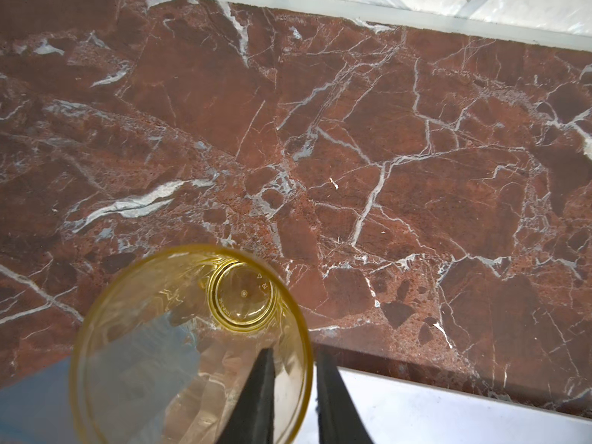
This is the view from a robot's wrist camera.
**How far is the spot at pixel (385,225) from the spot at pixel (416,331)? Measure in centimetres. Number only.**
9.7

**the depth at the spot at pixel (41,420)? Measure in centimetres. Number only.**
21.0

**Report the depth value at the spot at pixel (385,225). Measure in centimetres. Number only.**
24.2

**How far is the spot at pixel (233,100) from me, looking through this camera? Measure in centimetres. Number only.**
23.8

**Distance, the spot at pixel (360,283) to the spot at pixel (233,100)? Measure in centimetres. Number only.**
20.0

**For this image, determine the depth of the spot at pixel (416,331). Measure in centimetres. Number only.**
23.8

